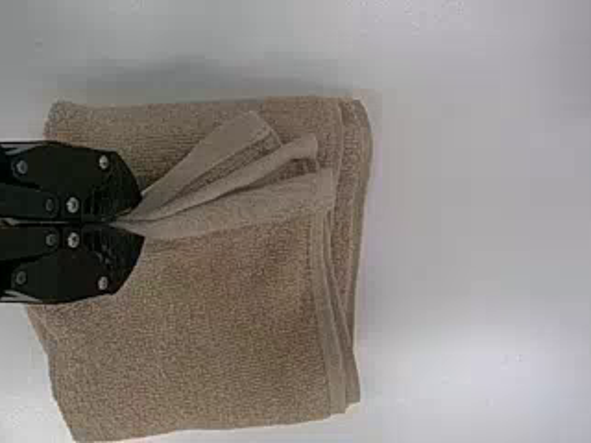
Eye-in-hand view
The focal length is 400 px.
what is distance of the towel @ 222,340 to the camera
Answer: 23.4 cm
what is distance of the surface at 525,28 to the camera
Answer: 25.5 cm
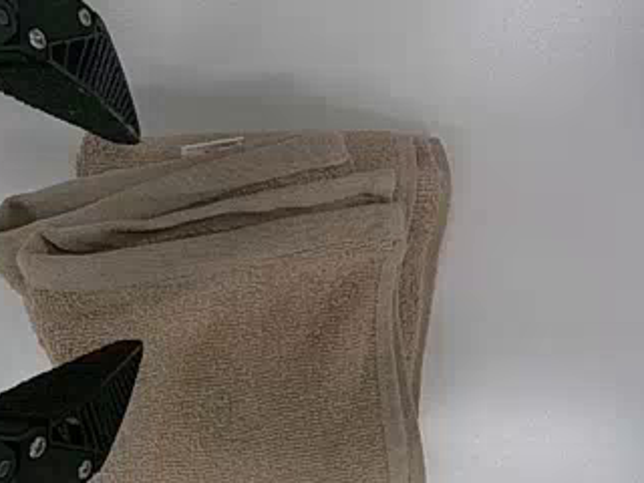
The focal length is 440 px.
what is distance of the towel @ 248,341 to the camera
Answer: 22.9 cm
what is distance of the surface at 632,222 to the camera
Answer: 24.7 cm
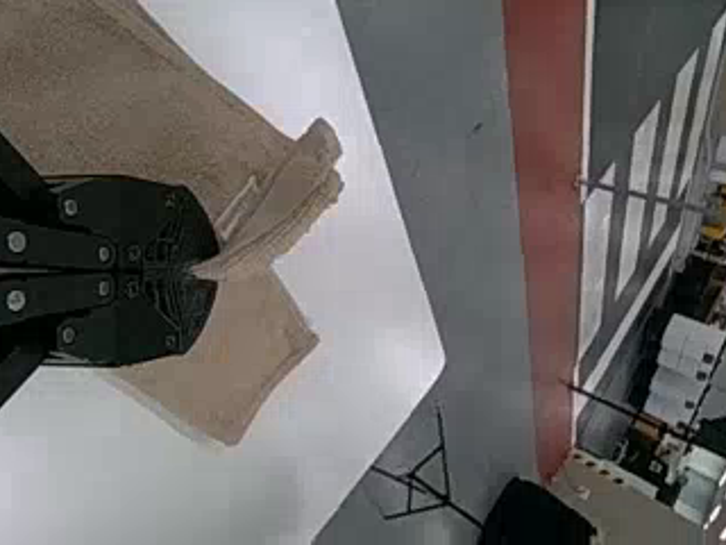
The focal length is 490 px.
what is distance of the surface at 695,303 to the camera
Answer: 732.6 cm
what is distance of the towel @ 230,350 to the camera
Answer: 52.1 cm
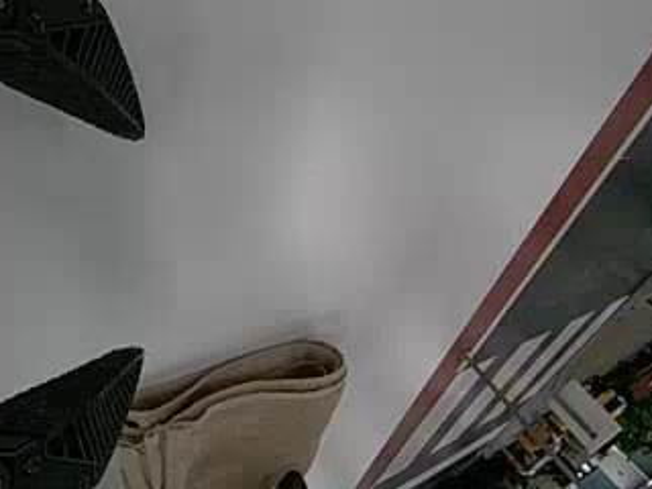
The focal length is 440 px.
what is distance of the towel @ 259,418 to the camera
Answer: 38.7 cm
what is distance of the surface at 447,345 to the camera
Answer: 63.5 cm
